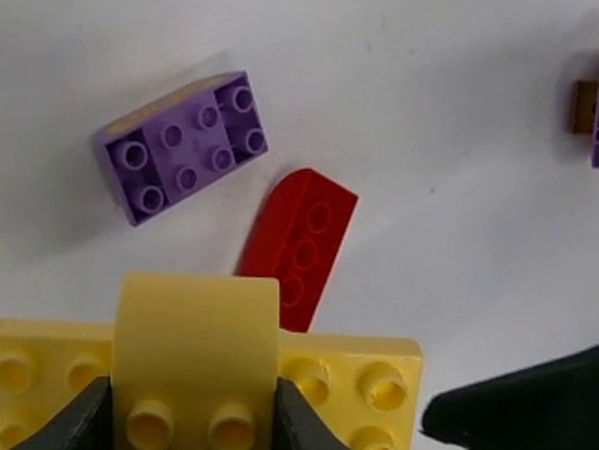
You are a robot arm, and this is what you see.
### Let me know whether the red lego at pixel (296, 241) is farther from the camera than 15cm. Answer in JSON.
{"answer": true}

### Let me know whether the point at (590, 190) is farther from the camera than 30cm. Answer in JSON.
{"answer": true}

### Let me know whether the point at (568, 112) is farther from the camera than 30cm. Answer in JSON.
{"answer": true}

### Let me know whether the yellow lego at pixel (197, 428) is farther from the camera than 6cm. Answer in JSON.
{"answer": true}

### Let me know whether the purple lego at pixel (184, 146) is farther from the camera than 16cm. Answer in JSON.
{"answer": true}

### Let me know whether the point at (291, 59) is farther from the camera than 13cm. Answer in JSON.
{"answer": true}

